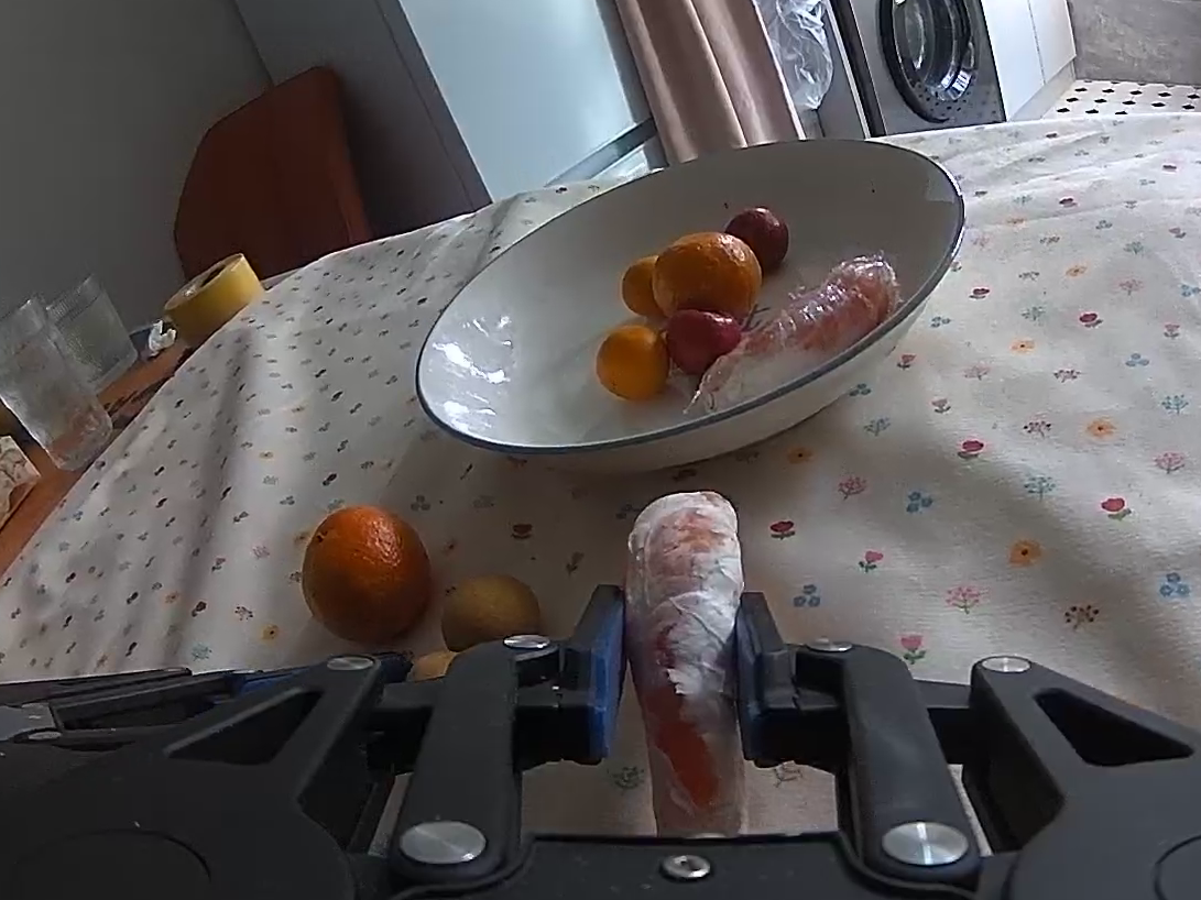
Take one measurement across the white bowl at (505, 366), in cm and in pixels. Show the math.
Actual size ≈ 18.6 cm
Edge pixels: (421, 402), (963, 221)
Size in pixels = √((963 - 421)² + (402 - 221)²) = 571 px
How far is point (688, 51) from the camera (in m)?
1.154
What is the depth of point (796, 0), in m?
1.287
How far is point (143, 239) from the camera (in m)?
1.150
